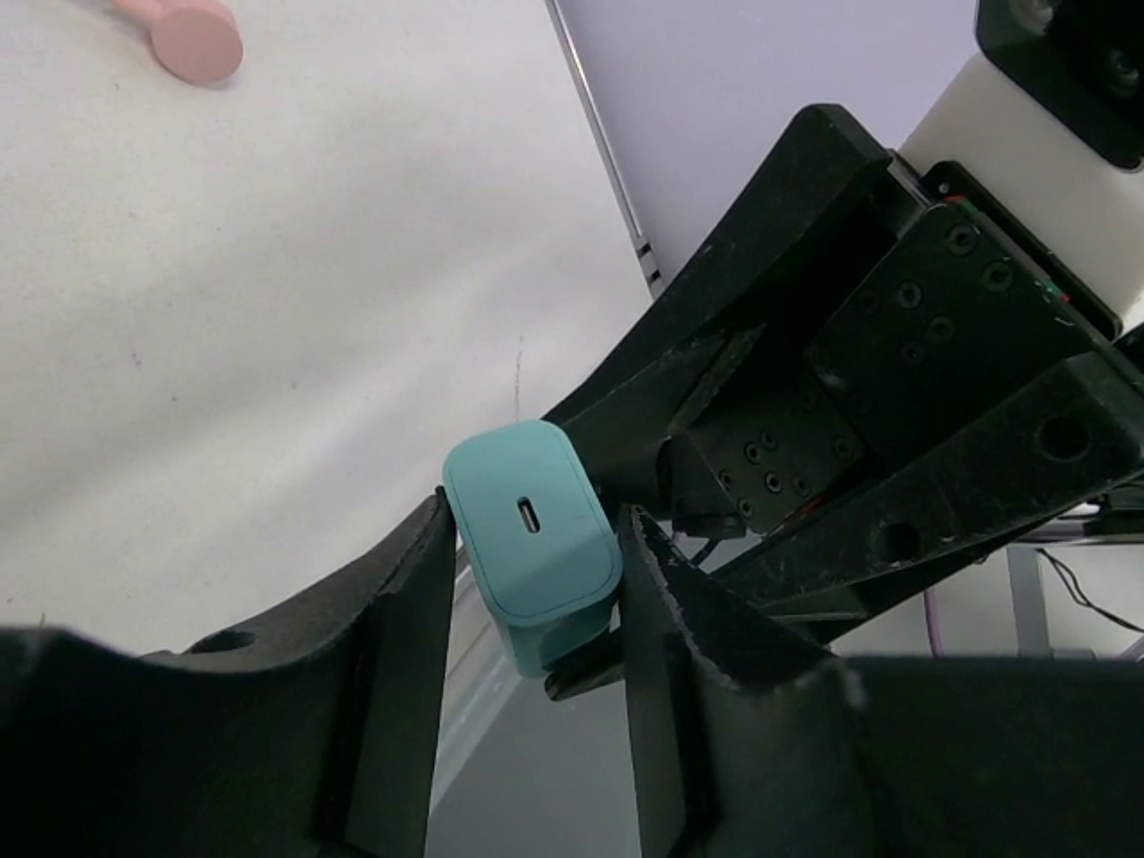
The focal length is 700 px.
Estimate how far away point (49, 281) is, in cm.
27.2
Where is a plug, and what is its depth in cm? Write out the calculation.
Location: (531, 546)
Opposite edges: (486, 432), (585, 644)
Size in the image = sqrt((585 - 486)^2 + (644 - 432)^2) = 234 px
Physical size ≈ 4.8 cm
Distance = focal length * physical size / size in the image = 700 * 4.8 / 234 = 14.4 cm
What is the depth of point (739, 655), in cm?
7.1
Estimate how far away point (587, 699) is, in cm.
52.2
